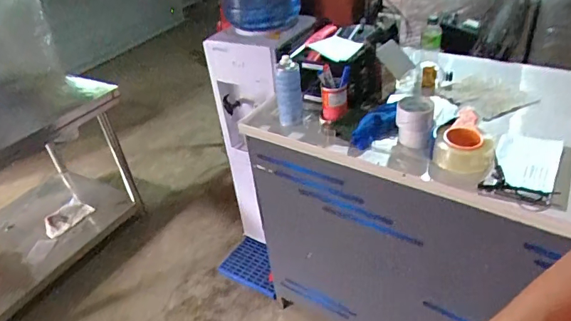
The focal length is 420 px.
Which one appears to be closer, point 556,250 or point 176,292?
point 556,250

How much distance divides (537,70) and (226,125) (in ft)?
3.427

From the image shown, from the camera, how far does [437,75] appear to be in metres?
1.183

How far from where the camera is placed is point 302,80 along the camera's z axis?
3.808 ft

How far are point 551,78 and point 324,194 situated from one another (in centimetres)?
68.5

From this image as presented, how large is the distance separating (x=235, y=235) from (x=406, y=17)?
53.72 inches

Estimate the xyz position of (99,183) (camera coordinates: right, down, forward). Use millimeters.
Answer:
(-1060, 132, 2419)

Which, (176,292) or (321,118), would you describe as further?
(176,292)

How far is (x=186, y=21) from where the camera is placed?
8.541ft

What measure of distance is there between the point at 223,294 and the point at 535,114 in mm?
1391

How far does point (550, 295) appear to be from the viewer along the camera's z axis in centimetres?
37.8

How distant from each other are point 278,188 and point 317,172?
0.656 ft

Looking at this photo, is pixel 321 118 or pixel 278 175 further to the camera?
pixel 278 175

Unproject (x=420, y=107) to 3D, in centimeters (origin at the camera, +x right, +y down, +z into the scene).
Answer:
(32.2, -12.6, 101.3)

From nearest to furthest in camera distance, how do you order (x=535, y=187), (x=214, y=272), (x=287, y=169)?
1. (x=535, y=187)
2. (x=287, y=169)
3. (x=214, y=272)

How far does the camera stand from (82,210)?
2.212 m

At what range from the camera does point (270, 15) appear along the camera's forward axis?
4.157ft

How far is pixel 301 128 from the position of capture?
1.218 metres

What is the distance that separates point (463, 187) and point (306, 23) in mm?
660

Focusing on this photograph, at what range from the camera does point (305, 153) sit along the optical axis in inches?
43.85

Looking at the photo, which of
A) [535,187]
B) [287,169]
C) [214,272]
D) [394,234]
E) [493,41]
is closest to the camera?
[535,187]

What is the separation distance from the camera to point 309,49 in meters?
1.292

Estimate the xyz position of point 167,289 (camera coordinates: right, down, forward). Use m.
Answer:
(-0.569, 0.621, 2.054)
